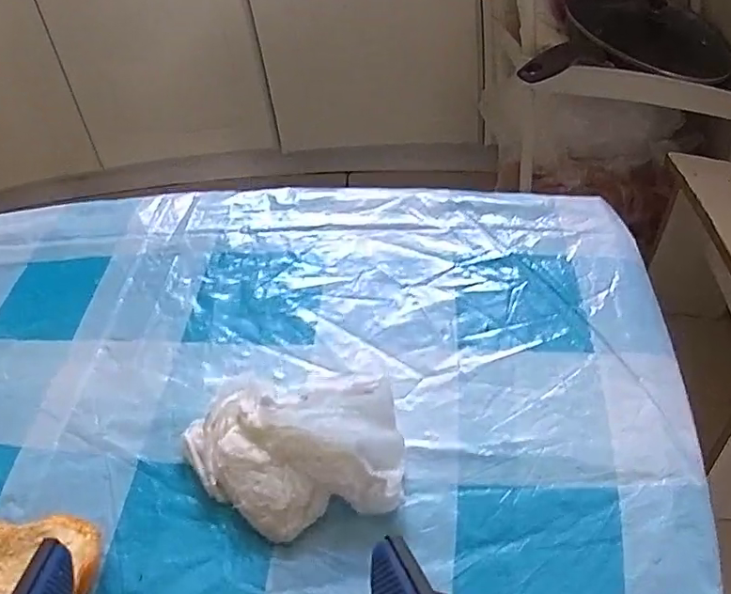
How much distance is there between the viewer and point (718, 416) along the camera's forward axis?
68.1 centimetres

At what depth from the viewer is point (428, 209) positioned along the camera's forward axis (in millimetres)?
279

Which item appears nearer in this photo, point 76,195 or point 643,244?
point 643,244

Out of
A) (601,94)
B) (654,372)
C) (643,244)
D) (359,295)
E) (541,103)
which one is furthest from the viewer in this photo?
(643,244)

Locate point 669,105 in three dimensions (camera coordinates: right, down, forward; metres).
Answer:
(0.418, -0.268, 0.672)

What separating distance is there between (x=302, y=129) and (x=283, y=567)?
0.934m

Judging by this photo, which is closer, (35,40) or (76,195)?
(35,40)

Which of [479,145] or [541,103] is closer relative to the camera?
[541,103]

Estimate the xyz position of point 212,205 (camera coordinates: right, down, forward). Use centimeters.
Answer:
(-7.8, -4.9, 29.5)

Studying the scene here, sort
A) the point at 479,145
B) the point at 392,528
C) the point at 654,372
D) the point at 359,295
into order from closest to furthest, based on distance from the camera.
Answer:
1. the point at 392,528
2. the point at 654,372
3. the point at 359,295
4. the point at 479,145

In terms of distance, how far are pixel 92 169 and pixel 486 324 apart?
41.78 inches

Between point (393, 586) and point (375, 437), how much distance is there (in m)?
0.080

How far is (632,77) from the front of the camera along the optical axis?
652 millimetres

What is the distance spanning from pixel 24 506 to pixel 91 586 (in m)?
0.046

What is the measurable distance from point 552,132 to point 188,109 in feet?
2.028

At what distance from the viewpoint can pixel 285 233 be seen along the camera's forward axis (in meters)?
0.273

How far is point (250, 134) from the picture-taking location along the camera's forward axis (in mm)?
1017

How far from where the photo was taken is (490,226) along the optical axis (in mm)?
268

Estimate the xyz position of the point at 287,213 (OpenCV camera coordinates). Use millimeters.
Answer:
(-38, -41, 284)

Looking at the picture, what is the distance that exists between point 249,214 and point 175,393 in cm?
11.1

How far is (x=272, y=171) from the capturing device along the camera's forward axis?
3.519ft

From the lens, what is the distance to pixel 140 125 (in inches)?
39.35

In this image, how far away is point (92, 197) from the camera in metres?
1.112
